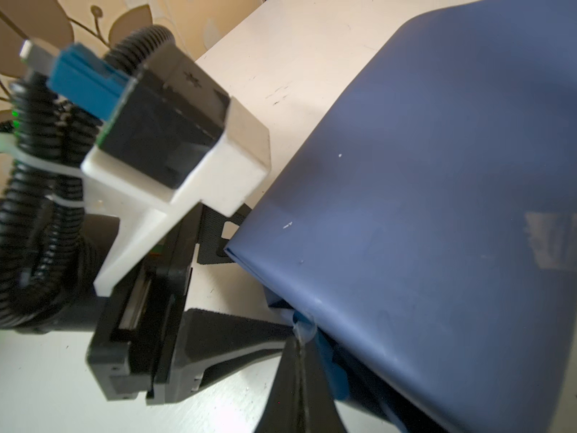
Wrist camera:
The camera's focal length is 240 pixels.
[INFO] lens-to-point at (140, 386) distance (inches): 4.4
[INFO] the point at (565, 196) vs the point at (23, 353) nearer: point at (565, 196)
[INFO] the point at (483, 43) depth from viewpoint (inches): 5.4
[INFO] deeper object, the point at (155, 341) vs the point at (312, 35): point at (312, 35)
[INFO] depth of the point at (344, 198) (inches): 4.7
[INFO] Euclidean distance the point at (140, 386) to the point at (565, 196) (inches): 7.6
[INFO] spatial distance the point at (23, 353) to the point at (155, 341) (inches): 10.9
